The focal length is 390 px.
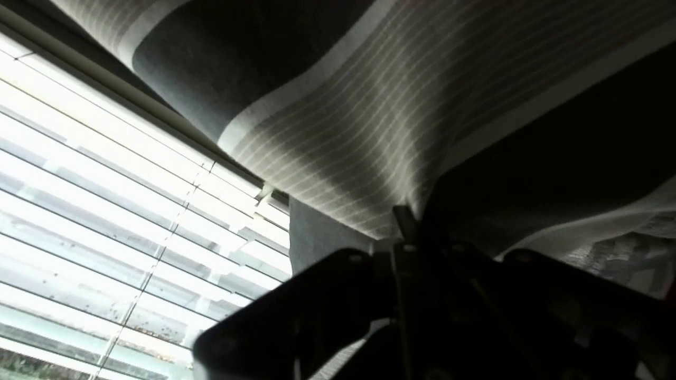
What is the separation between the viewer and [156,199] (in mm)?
562

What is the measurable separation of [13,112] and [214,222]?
0.958ft

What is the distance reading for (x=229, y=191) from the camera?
24.30 inches

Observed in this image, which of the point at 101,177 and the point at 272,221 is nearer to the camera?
the point at 101,177

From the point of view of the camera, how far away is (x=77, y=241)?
51.2 centimetres

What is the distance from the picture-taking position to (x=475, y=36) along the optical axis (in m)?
0.126

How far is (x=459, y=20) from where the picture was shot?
0.125m

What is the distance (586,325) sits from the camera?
10.4 centimetres

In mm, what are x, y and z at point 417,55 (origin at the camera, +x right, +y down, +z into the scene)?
(26, -46, 130)

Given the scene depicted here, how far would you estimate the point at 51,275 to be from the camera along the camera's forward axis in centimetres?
48.7

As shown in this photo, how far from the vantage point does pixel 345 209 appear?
0.155 meters

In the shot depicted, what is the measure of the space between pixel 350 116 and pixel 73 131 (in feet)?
1.798

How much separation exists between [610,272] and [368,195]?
0.656 meters

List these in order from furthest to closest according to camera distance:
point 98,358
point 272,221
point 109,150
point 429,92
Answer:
1. point 272,221
2. point 109,150
3. point 98,358
4. point 429,92

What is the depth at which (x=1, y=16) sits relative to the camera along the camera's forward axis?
1.660ft

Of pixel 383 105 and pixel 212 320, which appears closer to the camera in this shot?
pixel 383 105

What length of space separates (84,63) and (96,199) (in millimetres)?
192

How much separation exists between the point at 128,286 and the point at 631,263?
0.765 metres

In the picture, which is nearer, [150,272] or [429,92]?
[429,92]

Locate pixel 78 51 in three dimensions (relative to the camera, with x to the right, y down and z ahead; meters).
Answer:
(-0.358, -0.191, 0.531)

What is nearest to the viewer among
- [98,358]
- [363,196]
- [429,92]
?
[429,92]

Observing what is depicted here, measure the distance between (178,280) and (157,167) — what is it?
170 mm

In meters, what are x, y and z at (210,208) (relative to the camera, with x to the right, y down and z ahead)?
(-0.196, 0.026, 0.588)
